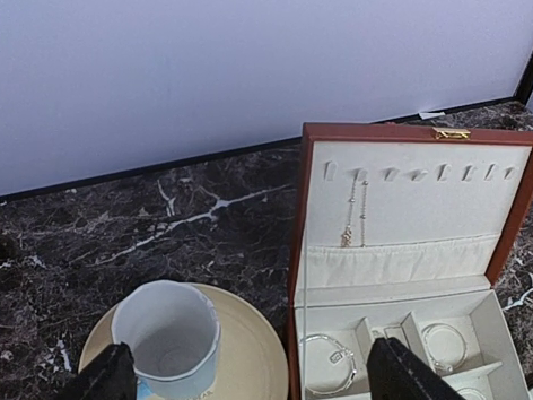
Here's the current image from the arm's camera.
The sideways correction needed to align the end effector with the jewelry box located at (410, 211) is 14.3 centimeters right.
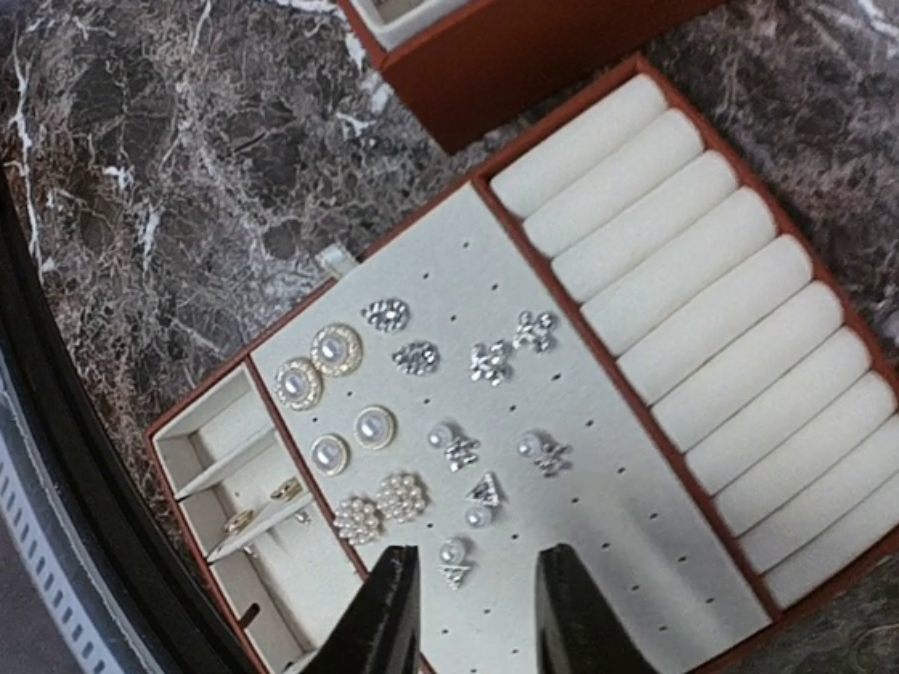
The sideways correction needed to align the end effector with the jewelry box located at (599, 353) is 3.1 centimeters right.
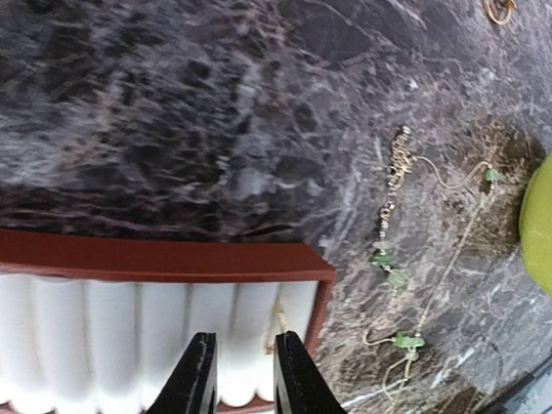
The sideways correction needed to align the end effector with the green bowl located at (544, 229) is 16.5 centimeters right.
